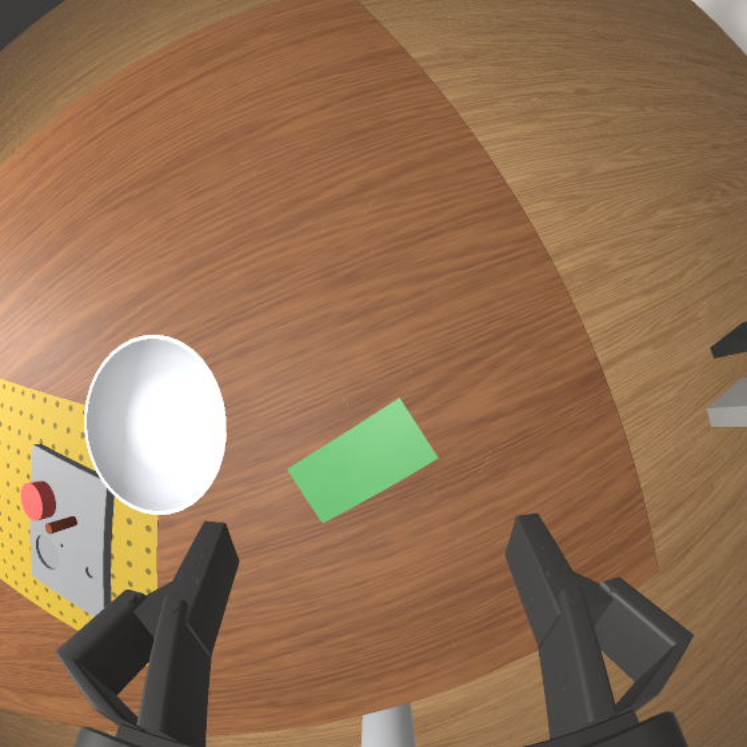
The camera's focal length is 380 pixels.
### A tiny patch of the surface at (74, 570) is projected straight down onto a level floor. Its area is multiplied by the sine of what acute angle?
Approx. 90 degrees.

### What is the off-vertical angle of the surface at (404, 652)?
Approx. 90 degrees.

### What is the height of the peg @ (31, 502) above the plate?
Approx. 1.9 cm.

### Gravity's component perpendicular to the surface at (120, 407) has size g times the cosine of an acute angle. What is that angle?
Approx. 39 degrees.

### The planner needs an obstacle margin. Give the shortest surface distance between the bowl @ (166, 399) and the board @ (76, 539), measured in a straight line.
Approx. 2.3 cm.

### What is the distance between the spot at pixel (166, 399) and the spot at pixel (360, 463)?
Approx. 16.2 cm.

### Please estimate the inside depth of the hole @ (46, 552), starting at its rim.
Approx. 0.4 cm.

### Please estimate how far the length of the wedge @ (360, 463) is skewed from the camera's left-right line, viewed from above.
Approx. 33 degrees.

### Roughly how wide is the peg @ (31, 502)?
Approx. 3.6 cm.

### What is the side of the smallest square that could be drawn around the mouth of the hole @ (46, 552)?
Approx. 3.7 cm.

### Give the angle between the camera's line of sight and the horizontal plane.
Approx. 84 degrees.

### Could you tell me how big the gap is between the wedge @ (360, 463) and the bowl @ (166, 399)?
Approx. 4.9 cm.

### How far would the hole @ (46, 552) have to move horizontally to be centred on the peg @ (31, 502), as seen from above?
Approx. 5.8 cm.

